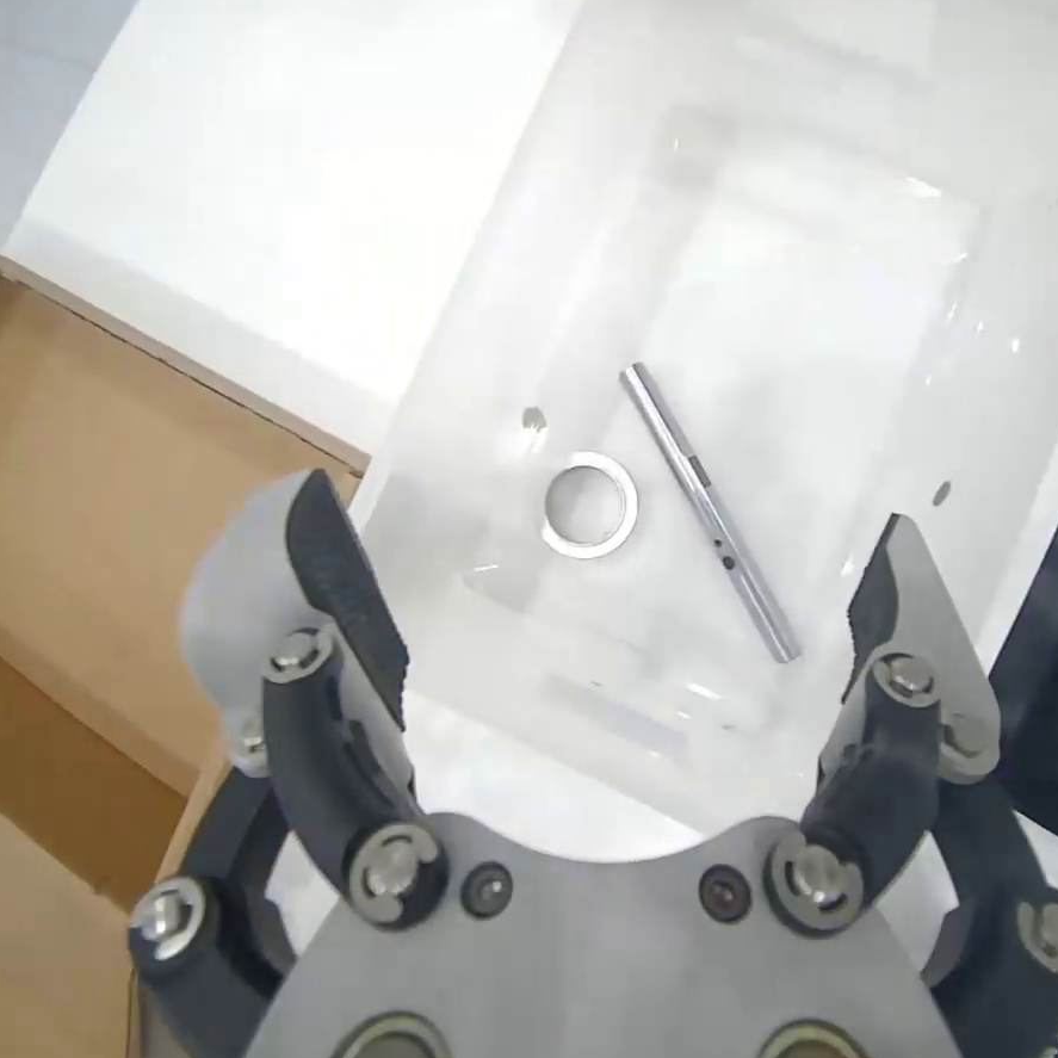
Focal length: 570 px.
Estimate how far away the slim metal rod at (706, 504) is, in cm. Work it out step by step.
Real size ≈ 15.6 cm
Endpoints: (630, 365), (792, 661)
Size in the image = √((792 − 630)² + (661 − 365)²) = 337 px
Distance from the camera = focal length × real size / size in the image = 570 × 15.6 / 337 = 26.4 cm
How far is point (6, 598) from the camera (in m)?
0.306
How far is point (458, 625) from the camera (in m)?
0.277
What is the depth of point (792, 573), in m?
0.263
